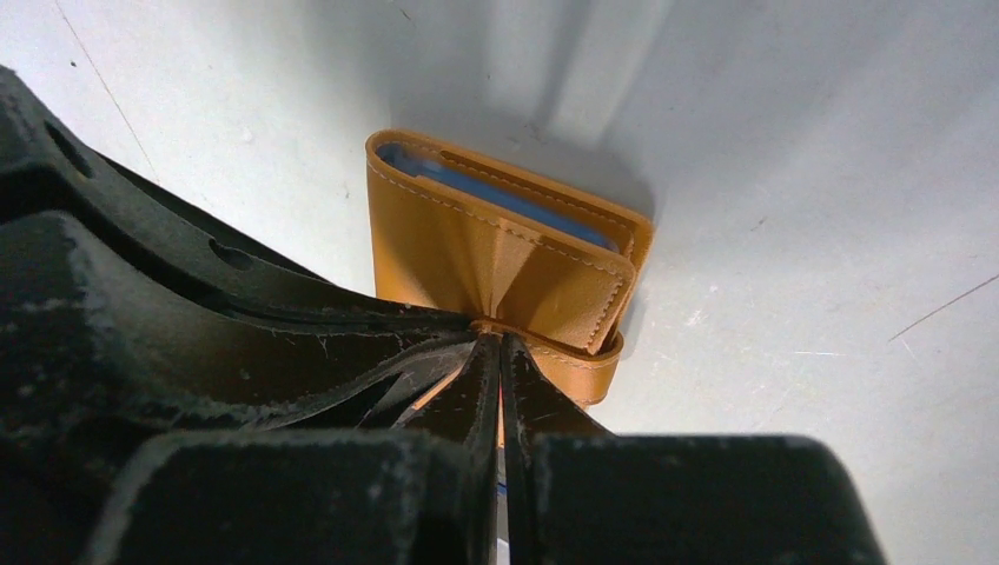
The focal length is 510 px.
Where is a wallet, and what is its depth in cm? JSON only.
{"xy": [508, 250], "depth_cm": 12.1}
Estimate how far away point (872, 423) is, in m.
0.13
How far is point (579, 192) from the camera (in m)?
0.12
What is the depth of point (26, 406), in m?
0.04
